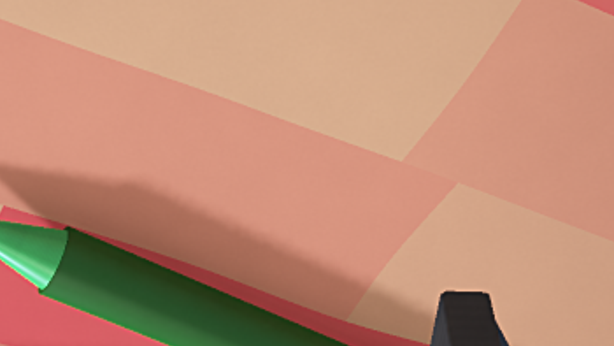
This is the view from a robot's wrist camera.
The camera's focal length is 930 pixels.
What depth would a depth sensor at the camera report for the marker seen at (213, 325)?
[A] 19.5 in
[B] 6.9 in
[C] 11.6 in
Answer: [B] 6.9 in
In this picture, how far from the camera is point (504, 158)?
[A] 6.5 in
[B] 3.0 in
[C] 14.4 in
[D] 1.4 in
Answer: [A] 6.5 in
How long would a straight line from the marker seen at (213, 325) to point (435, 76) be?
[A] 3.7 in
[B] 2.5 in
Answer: [B] 2.5 in
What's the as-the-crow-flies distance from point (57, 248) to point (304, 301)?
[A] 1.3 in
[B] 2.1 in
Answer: [B] 2.1 in
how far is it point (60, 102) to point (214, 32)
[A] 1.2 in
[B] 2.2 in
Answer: [A] 1.2 in
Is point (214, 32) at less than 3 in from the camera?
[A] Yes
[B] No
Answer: [B] No
